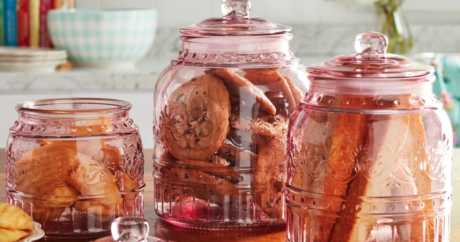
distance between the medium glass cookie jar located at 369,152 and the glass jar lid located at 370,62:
3.8 inches
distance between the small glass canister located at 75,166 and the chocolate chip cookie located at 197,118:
5.9 inches
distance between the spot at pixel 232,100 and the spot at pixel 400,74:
8.4 inches
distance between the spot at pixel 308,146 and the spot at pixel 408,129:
4.2 inches
